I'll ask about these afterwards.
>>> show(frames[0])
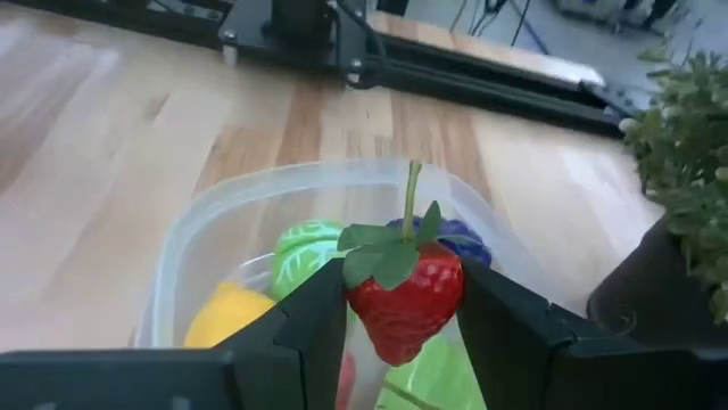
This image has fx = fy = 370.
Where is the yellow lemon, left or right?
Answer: left
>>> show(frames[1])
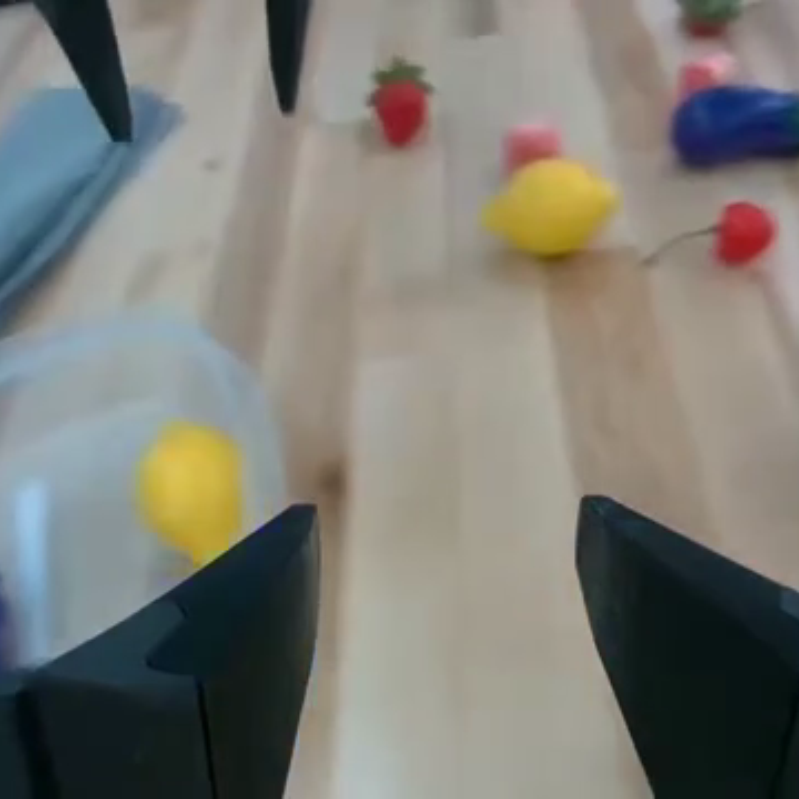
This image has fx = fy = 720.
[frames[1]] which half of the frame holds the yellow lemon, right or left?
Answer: right
